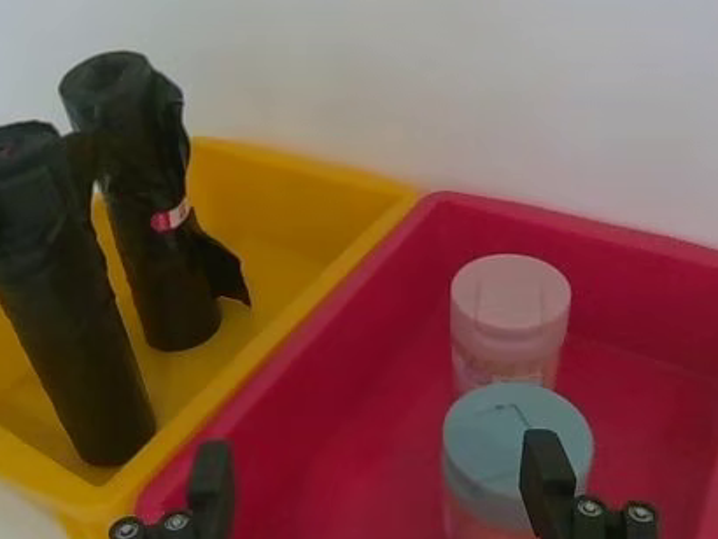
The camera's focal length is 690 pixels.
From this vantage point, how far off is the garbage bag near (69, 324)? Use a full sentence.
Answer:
Relative to the camera, the garbage bag near (69, 324) sits at a depth of 28.0 cm.
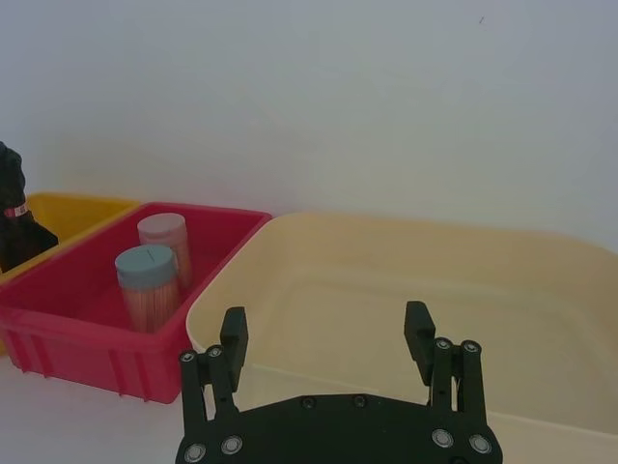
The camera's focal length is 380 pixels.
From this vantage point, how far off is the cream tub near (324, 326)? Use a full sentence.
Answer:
Relative to the camera, the cream tub near (324, 326) sits at a depth of 39.0 cm.
